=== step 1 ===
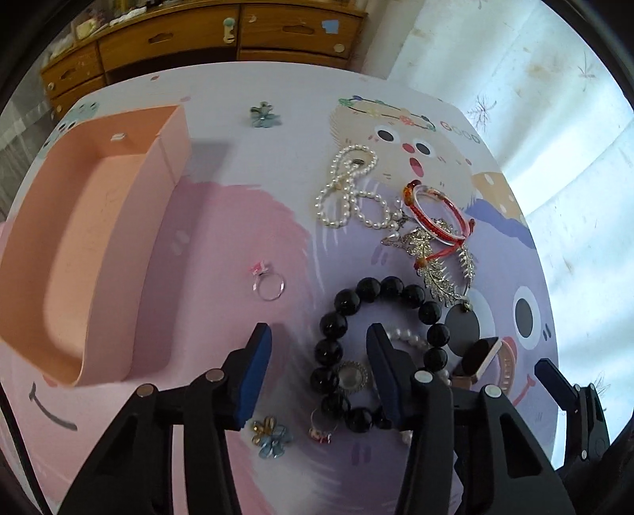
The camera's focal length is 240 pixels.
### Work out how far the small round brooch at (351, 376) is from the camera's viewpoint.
127 mm

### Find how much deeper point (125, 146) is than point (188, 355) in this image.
22 mm

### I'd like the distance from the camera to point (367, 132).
210 mm

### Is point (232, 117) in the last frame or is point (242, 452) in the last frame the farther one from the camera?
point (232, 117) in the last frame

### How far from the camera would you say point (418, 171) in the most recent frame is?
204 mm

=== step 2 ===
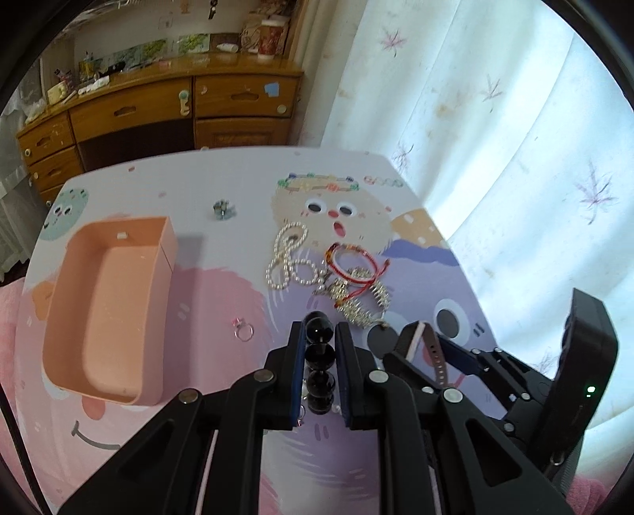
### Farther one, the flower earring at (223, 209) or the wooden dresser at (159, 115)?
the wooden dresser

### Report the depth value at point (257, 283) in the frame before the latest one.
138 mm

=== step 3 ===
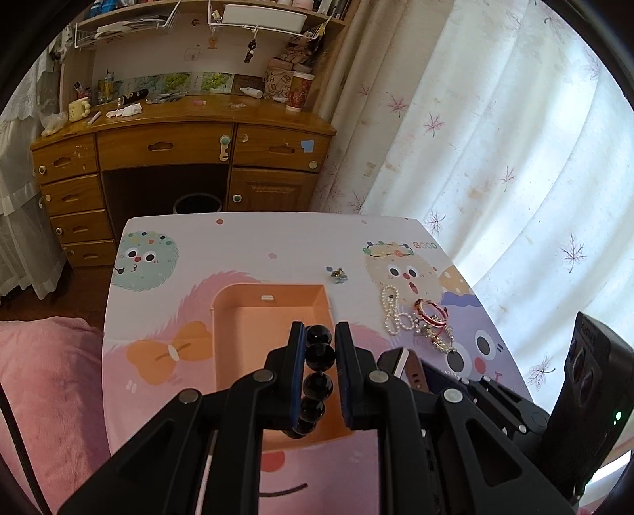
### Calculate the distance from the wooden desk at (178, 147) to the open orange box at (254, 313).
656 mm

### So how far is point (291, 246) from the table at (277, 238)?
27 mm

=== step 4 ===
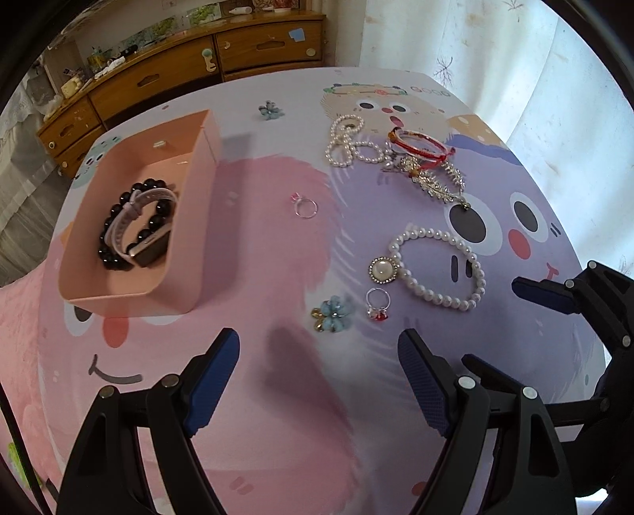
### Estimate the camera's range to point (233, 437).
118 mm

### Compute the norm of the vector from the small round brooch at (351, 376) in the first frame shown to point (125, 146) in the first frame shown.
241 mm

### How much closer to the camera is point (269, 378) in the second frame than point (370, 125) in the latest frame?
161 mm

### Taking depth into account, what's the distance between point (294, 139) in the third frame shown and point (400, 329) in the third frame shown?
690 mm

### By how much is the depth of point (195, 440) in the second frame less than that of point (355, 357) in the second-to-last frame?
43 mm

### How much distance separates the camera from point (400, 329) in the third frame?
344 mm

